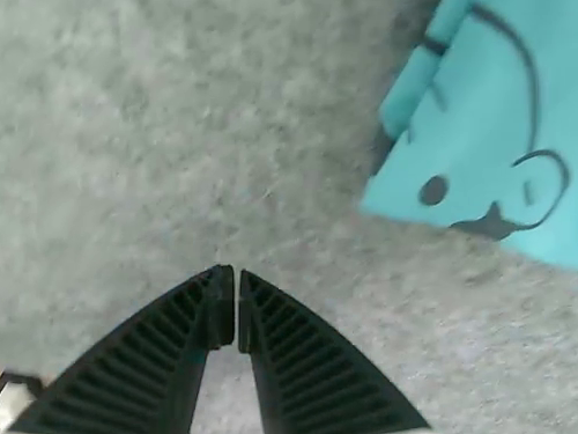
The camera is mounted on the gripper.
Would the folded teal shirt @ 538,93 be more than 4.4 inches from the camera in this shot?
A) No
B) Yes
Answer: B
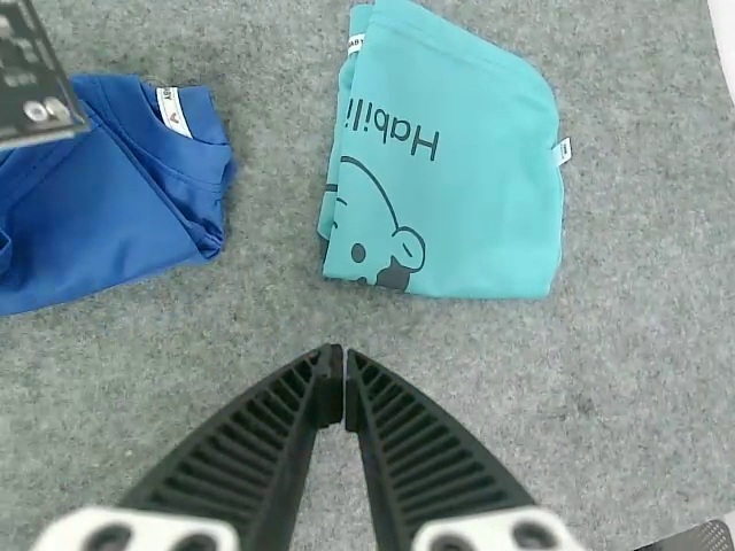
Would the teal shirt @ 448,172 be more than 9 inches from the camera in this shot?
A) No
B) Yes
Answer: B
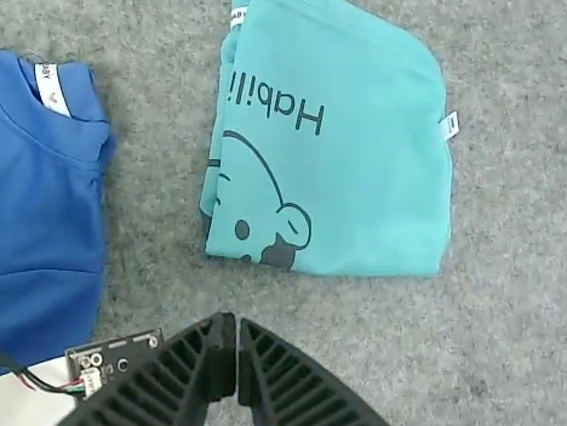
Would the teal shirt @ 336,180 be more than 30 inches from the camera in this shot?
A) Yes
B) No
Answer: B
